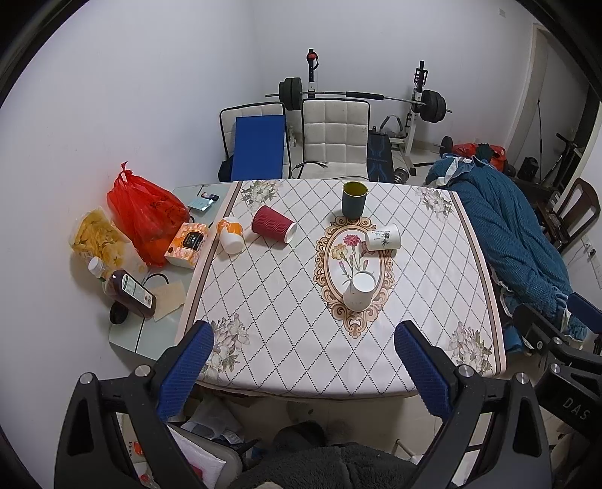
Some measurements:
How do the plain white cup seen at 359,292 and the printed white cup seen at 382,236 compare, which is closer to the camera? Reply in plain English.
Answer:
Comparing the plain white cup seen at 359,292 with the printed white cup seen at 382,236, the nearer to the camera is the plain white cup.
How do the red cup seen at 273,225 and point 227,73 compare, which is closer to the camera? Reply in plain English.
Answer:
Comparing the red cup seen at 273,225 with point 227,73, the nearer to the camera is the red cup seen at 273,225.
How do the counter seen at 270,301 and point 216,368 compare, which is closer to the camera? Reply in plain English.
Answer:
Comparing the counter seen at 270,301 with point 216,368, the nearer to the camera is point 216,368.
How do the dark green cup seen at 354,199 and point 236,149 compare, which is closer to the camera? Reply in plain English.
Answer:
Comparing the dark green cup seen at 354,199 with point 236,149, the nearer to the camera is the dark green cup seen at 354,199.
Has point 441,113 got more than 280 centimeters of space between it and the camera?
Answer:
No.
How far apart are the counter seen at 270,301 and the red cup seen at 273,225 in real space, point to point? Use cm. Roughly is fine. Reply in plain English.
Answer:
The vector from the counter seen at 270,301 to the red cup seen at 273,225 has a length of 20 centimeters.
